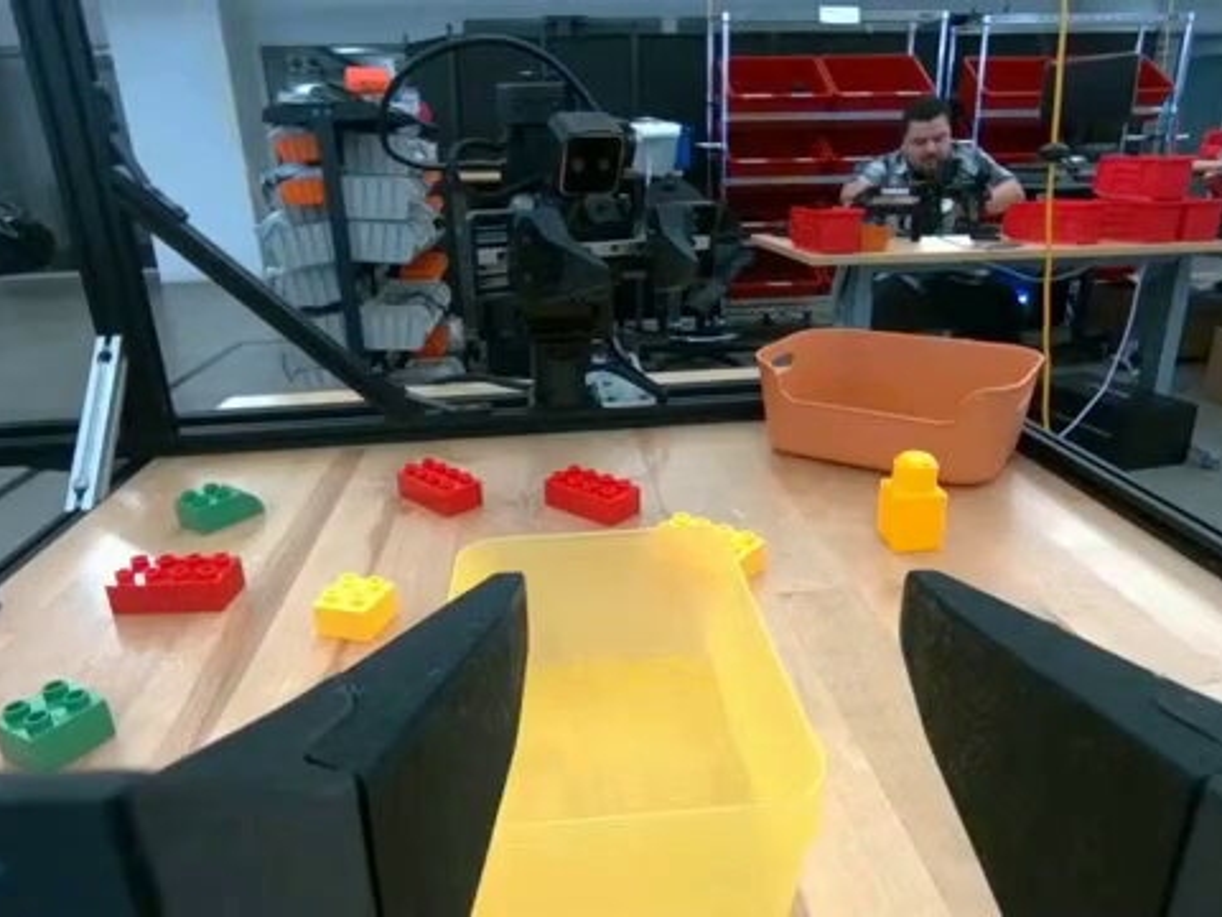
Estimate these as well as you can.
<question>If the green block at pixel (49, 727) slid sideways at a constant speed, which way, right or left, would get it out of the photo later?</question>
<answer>right</answer>
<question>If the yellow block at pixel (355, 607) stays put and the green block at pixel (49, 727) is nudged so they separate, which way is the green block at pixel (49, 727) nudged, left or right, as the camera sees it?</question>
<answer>left</answer>
